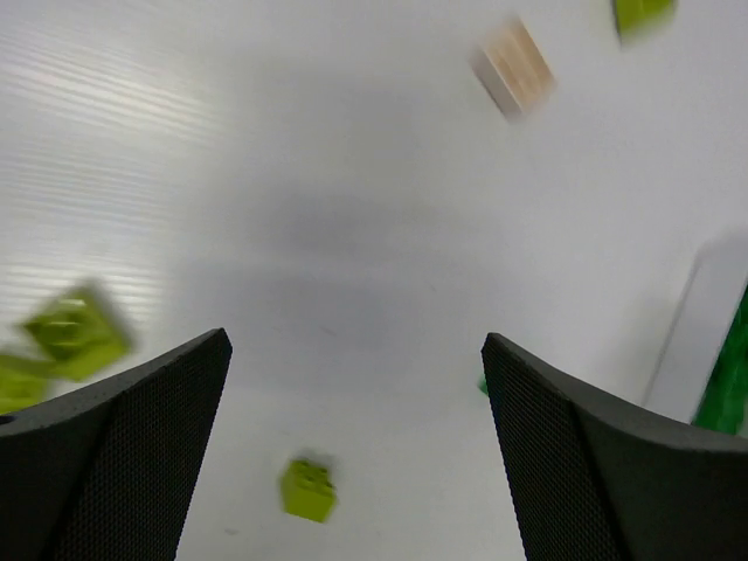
Distance between end-effector fingertips and the yellow-green lego seen at 307,491? Tell me briefly.
Answer:
Around 0.198 m to the yellow-green lego seen at 307,491.
